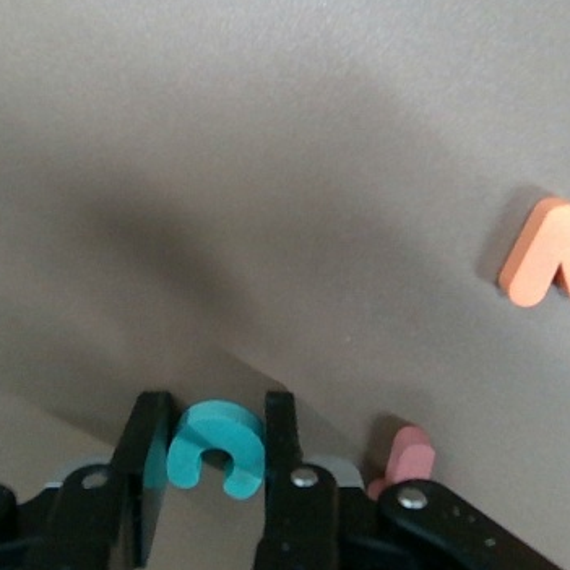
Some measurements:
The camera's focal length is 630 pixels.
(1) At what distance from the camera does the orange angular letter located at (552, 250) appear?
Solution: About 140 mm
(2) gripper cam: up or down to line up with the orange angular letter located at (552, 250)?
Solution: Up
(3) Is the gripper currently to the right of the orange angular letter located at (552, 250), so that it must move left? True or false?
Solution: False
